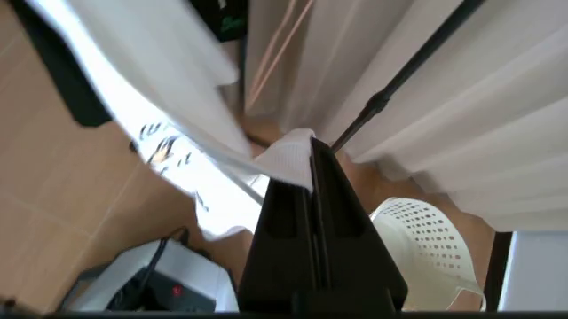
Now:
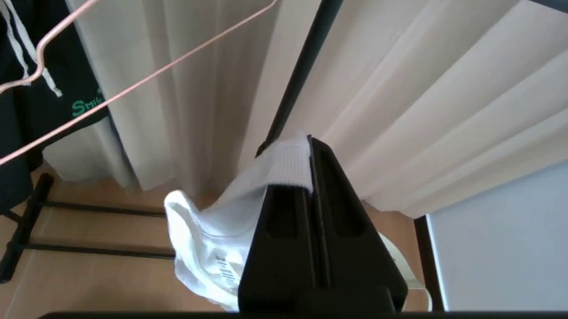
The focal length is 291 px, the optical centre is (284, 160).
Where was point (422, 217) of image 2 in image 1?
[508, 233]
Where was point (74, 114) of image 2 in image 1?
[221, 28]
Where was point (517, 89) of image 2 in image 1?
out of view
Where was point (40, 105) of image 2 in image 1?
[204, 13]
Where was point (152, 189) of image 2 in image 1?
[254, 116]
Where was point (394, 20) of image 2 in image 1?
out of view
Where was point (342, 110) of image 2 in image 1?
[467, 87]
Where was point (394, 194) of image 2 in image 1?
[485, 197]
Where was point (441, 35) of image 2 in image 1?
out of view
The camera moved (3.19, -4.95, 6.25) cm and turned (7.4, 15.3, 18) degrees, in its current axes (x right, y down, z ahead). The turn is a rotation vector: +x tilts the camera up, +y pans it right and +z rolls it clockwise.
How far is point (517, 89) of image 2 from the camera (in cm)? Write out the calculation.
Match in image 1: out of view, so can't triangulate
Estimated depth: about 67.2 cm
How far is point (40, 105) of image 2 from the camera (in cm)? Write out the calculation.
Match in image 1: (204, 13)
Lens distortion: too large to triangulate
Estimated depth: about 55.0 cm
